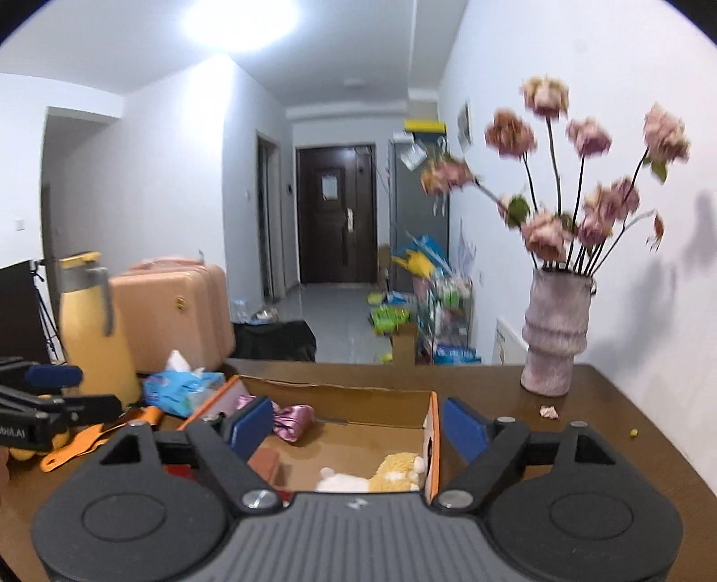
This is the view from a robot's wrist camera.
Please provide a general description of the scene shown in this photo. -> The photo shows a brown table inside a home, holding an open cardboard box with soft items, a yellow jug, a pink case, a blue tissue pack and a vase of faded pink flowers. Black gripper parts with blue pads occupy the foreground. Behind the table, a hallway with white walls leads to a dark door.
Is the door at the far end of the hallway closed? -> Yes, the door at the far end of the hallway is closed.
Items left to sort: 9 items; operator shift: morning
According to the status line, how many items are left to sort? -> There are 9 items left to sort.
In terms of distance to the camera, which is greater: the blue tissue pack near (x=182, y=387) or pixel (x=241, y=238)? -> Pixel (x=241, y=238).
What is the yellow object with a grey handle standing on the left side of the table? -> It is a jug.
